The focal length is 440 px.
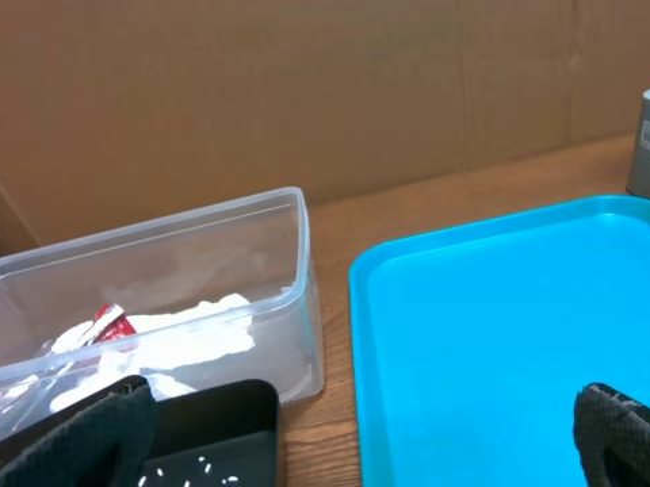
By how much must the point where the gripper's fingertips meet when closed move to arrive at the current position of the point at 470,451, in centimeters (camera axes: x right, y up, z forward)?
(7.7, -8.8, 15.4)

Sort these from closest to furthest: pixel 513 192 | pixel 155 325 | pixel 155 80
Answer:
pixel 155 325 → pixel 513 192 → pixel 155 80

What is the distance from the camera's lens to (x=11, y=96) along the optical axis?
22.55 inches

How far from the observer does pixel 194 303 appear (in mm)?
473

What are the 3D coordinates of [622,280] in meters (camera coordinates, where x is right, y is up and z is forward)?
(0.241, -0.030, 0.333)

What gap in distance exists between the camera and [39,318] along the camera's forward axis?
1.519ft

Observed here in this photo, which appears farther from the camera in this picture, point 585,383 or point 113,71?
point 113,71

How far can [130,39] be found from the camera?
533 mm

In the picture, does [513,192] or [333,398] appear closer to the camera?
[333,398]

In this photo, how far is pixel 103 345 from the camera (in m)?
0.272

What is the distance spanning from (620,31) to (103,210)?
2.382ft

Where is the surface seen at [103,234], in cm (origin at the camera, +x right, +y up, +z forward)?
(-20.7, 0.8, 43.4)

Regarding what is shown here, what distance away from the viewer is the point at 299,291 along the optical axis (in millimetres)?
273

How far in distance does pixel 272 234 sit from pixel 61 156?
36.0cm

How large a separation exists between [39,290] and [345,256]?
0.990 feet

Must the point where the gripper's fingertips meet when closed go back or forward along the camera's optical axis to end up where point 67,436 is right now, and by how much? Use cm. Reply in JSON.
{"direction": "back", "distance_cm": 2.3}

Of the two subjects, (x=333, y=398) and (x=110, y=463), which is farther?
(x=333, y=398)

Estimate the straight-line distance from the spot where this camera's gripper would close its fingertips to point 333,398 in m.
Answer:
0.236

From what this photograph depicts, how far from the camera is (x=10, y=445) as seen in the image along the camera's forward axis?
0.067 m

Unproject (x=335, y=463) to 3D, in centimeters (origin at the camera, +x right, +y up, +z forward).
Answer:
(0.7, -13.7, 27.2)

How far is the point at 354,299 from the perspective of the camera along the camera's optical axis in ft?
1.258

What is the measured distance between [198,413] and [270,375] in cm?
5.1

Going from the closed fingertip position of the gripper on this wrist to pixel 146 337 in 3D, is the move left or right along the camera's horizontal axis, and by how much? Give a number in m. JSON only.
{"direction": "left", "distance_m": 0.112}

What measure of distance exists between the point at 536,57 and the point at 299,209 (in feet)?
1.268

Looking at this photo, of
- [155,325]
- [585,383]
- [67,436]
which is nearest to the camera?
[67,436]

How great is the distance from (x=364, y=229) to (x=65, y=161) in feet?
1.349

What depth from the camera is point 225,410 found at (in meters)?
0.292
